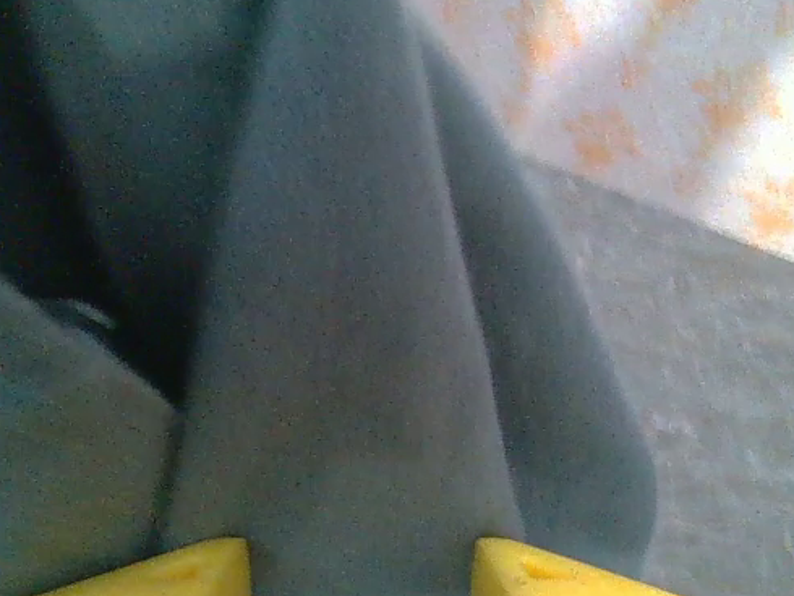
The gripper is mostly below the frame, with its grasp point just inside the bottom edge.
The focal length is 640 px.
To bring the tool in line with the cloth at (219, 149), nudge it left.
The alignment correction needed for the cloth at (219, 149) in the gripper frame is 0.7 inches left and 2.3 inches up.
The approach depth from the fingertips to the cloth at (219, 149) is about 0.4 inches.
